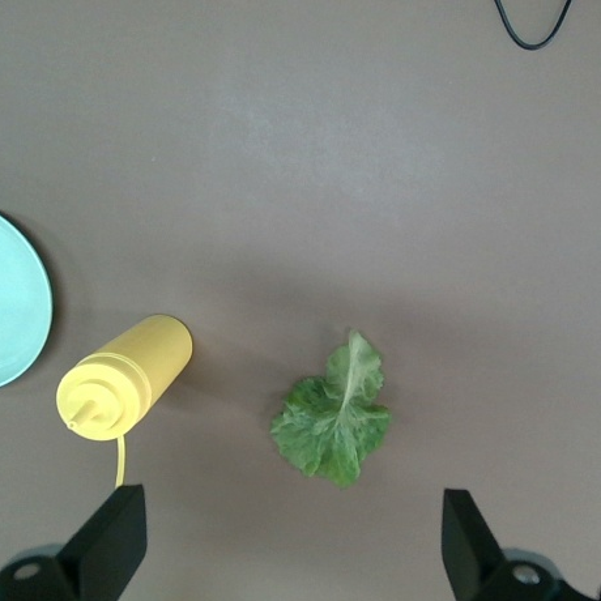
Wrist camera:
(1) Which of the yellow squeeze bottle near x=110, y=391 or the green lettuce leaf could the wrist camera touch with a longer straight move?
(A) the yellow squeeze bottle (B) the green lettuce leaf
Solution: B
(2) Placing a thin print of this photo face down on a lightbox and looking down through the paper, which side would the yellow squeeze bottle near x=110, y=391 appear on: left or right?
(A) left (B) right
Solution: B
(3) Suppose a robot labels objects in order along a horizontal pass, and the yellow squeeze bottle near x=110, y=391 gets an earlier label than the green lettuce leaf. Did it start at the left or right?
(A) right (B) left
Solution: B
(4) If a grayscale depth render shows close things white and distant things black, which would be whiter, the yellow squeeze bottle near x=110, y=391 or the green lettuce leaf?
(A) the yellow squeeze bottle (B) the green lettuce leaf
Solution: A
